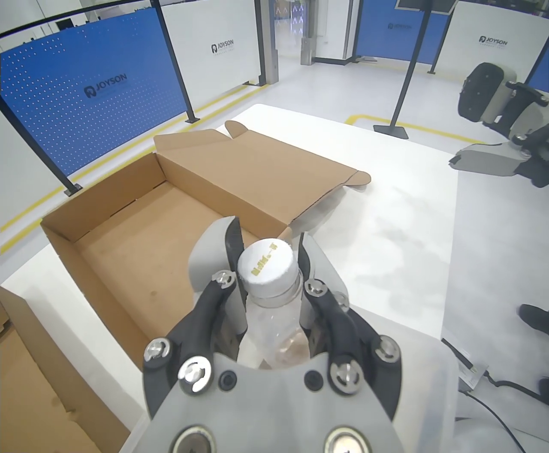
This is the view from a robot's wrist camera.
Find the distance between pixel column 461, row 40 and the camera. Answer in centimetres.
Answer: That's 255.0 cm.
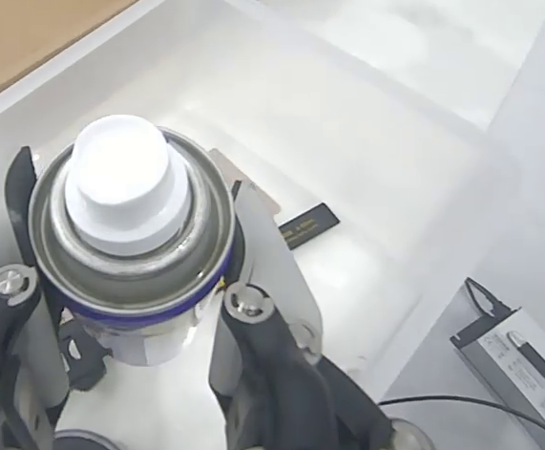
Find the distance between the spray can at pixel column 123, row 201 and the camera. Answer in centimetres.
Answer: That's 8.5 cm.
